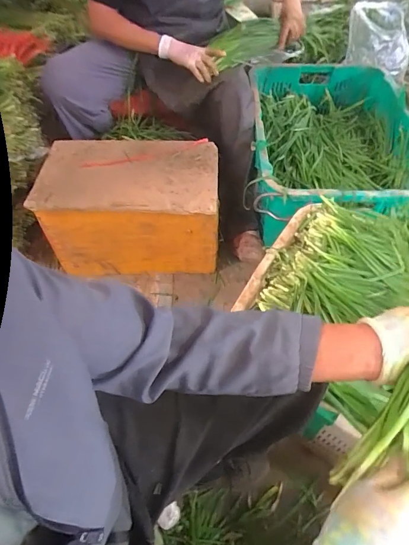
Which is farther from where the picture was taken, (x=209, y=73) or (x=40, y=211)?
(x=209, y=73)

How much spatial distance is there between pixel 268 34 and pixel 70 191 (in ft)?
2.406

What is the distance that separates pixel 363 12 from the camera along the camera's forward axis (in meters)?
1.281

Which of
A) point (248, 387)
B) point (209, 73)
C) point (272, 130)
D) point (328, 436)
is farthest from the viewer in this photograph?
point (272, 130)

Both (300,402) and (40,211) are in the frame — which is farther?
(40,211)

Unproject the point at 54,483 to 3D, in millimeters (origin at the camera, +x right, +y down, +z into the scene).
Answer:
(-112, 157, 274)

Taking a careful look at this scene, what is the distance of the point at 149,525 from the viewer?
0.501 m

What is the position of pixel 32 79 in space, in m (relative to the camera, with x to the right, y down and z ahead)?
(-0.544, -0.610, 1.161)

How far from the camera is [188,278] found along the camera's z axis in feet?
4.136

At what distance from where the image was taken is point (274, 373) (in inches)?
16.35

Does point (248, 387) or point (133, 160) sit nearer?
point (248, 387)

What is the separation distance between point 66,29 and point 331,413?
1467 millimetres

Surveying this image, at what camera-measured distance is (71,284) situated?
0.367 m

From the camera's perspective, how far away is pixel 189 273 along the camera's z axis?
1.250m

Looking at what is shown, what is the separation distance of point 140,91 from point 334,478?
1.209 meters

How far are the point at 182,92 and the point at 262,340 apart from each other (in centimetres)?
94.5

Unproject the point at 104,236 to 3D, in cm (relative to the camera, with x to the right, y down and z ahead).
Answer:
(-28.8, -10.5, 106.0)

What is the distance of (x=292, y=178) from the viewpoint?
1.134 meters

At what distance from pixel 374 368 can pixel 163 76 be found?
3.397 ft

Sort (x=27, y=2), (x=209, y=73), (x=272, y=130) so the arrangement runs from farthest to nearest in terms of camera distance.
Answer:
(x=27, y=2) → (x=272, y=130) → (x=209, y=73)

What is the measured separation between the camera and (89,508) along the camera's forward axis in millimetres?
291

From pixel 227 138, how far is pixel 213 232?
0.317 meters

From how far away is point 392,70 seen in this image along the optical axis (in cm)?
133.4
